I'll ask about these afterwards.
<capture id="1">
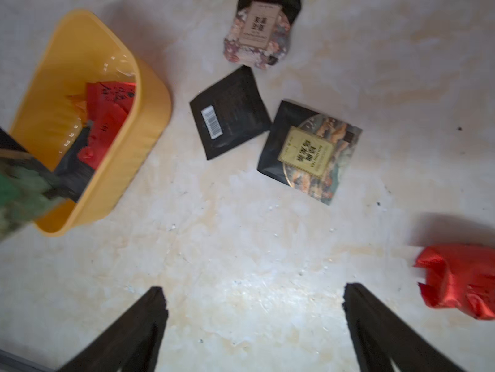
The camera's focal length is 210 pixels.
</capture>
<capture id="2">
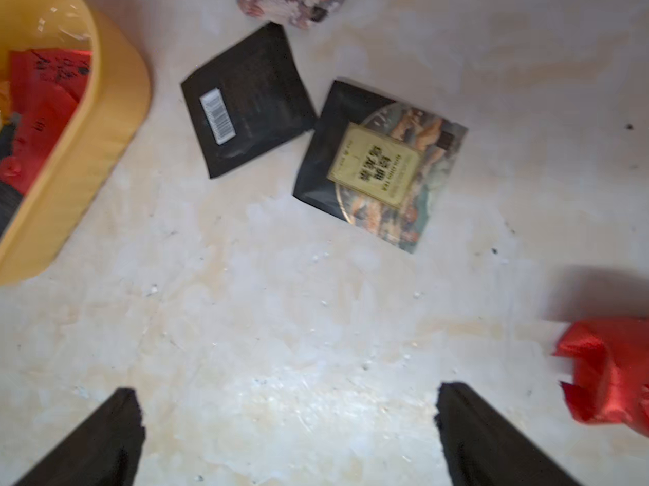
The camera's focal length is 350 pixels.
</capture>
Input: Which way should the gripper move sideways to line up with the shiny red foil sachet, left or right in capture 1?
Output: right
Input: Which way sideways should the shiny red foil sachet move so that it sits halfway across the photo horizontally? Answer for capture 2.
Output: left
